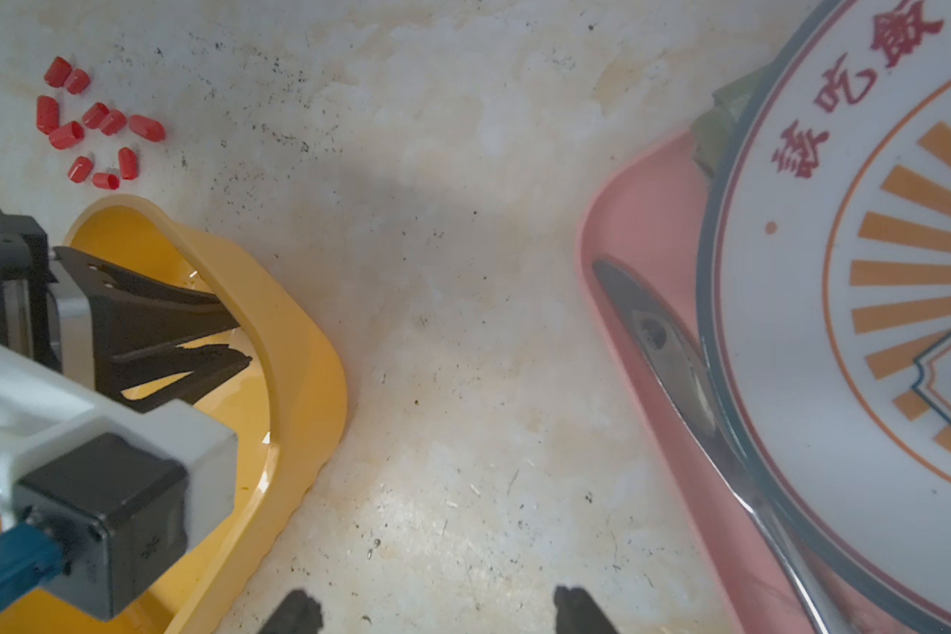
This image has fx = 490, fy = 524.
Straight-line distance, gripper fingertips to the patterned plate @ column 924, row 287?
6.4 in
Horizontally speaking, is the pink tray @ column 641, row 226 right of the tool tip?
yes
Along the gripper's forward direction, how far do the fingertips have left to the pink tray?
4.8 in
